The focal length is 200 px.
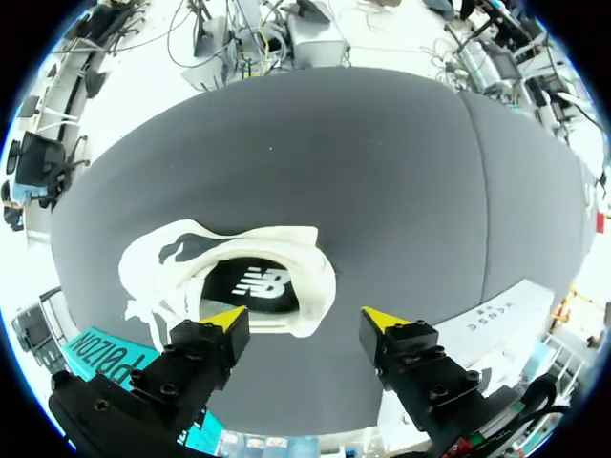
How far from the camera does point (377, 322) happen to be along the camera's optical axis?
0.282ft

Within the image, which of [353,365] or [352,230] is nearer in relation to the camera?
[352,230]

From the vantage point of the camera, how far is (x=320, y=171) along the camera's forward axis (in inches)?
8.53

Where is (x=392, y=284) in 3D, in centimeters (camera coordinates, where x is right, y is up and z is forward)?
(11.1, -6.5, 23.5)

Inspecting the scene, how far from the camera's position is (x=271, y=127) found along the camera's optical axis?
21.0cm

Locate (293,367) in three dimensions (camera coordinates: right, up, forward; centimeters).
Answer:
(-1.9, -20.3, 25.7)

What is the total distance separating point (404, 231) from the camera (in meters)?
0.225

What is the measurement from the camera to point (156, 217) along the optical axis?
226mm

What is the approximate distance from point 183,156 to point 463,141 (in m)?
0.392

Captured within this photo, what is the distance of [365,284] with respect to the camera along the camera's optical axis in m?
0.235

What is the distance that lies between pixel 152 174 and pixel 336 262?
0.282 meters

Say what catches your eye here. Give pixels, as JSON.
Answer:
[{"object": "black insole", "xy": [259, 282]}]

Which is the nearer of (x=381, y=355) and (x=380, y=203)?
(x=381, y=355)

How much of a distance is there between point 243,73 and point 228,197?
3.172 ft

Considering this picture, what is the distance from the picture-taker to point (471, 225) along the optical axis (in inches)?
8.74

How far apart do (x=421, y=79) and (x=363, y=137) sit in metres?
0.155

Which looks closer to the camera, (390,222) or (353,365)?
(390,222)

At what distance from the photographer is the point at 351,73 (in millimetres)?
197
